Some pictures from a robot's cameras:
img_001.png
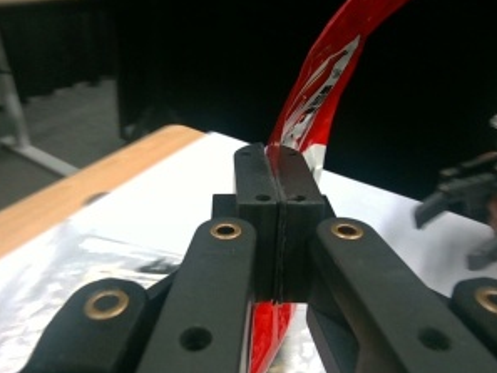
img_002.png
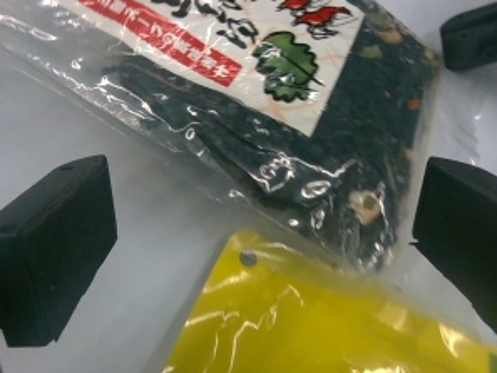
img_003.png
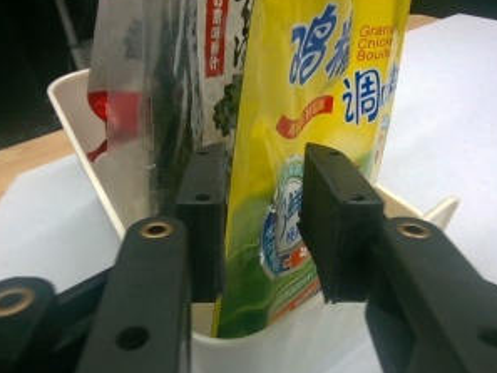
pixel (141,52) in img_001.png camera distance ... 1.39 m
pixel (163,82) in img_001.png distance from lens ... 1.48 m
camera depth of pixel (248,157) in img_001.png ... 0.12 m
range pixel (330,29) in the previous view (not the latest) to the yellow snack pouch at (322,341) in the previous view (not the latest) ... 0.14 m
